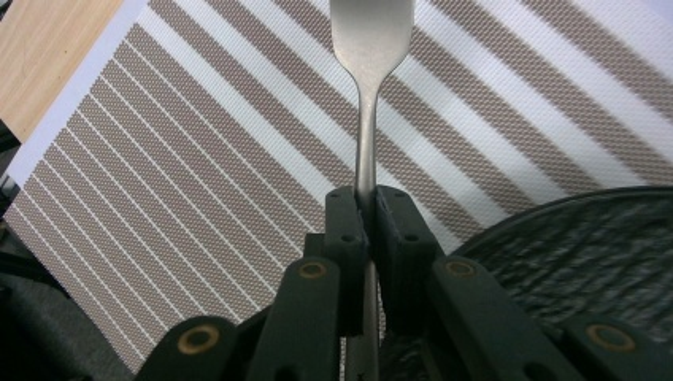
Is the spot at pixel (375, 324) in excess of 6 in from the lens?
No.
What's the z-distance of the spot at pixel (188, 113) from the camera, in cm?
The depth is 18.4 cm.
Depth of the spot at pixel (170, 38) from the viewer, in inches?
Approximately 7.3 in.
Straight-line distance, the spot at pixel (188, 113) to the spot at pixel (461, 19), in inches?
About 5.6 in.
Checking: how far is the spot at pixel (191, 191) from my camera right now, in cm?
18.5 cm or so.
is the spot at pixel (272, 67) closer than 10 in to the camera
Yes.
